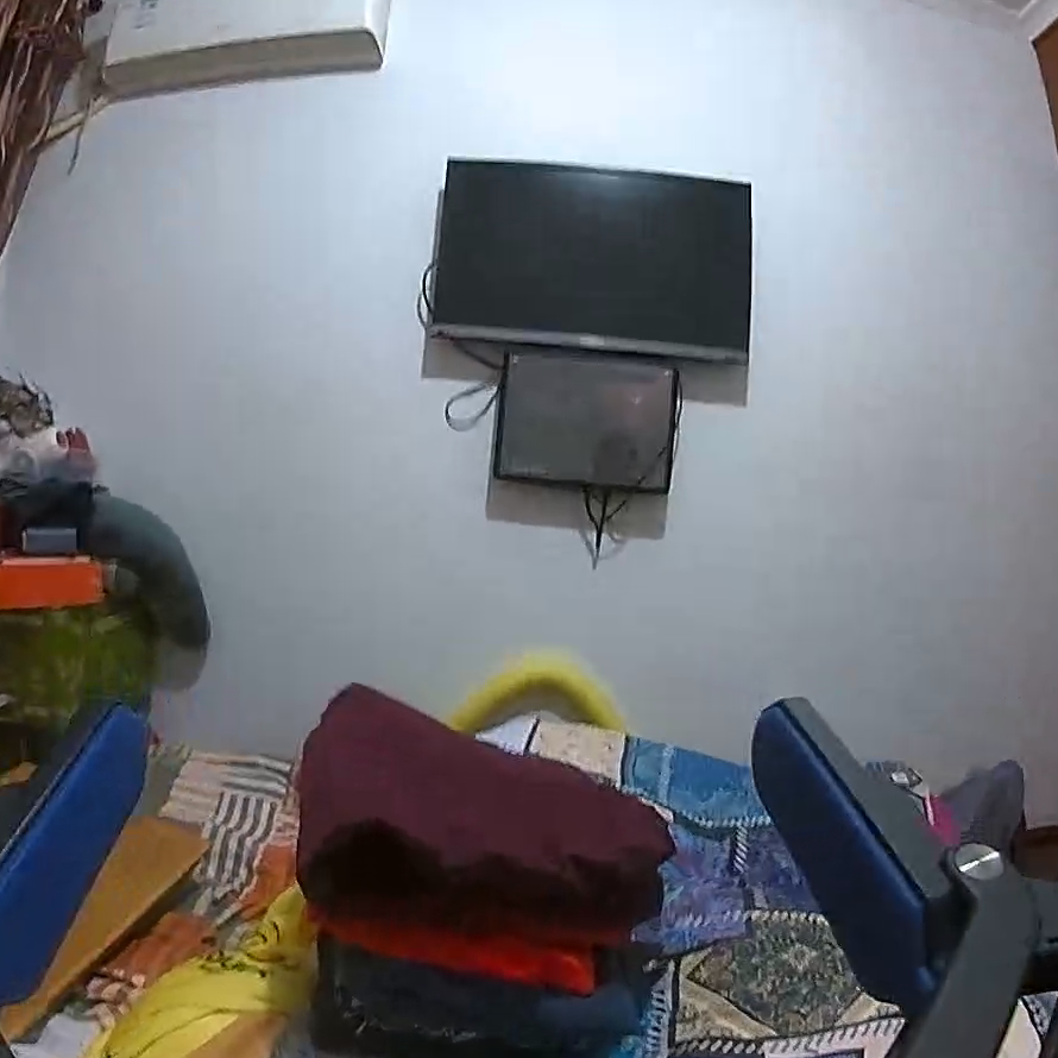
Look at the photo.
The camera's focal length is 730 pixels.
<question>Is the smaller screen small enough across to fit a 60 centimetres opening? Write 1 for yes and 0 for no.</question>
<answer>1</answer>
<question>ok so the smaller screen and the patchwork bedspread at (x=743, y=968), which one is further away from the camera in this shot</question>
<answer>The more distant is the smaller screen.</answer>
<question>Which is nearer to the camera, would you say: the dark television or the maroon folded garment?</question>
<answer>That's the maroon folded garment.</answer>
